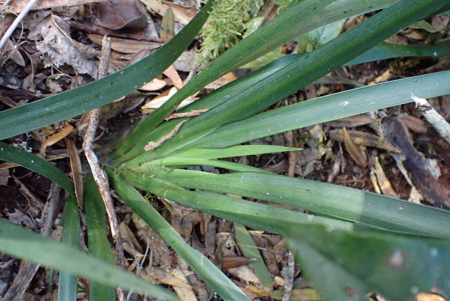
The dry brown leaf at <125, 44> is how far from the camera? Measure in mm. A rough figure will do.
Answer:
Roughly 244mm
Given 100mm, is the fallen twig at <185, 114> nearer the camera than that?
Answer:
Nope
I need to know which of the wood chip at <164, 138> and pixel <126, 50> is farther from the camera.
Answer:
Pixel <126, 50>
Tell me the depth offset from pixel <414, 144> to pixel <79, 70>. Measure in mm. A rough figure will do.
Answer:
Roughly -49mm
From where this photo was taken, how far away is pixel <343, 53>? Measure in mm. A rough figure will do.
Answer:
Roughly 147mm
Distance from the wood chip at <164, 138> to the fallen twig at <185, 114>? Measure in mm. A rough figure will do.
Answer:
Roughly 22mm
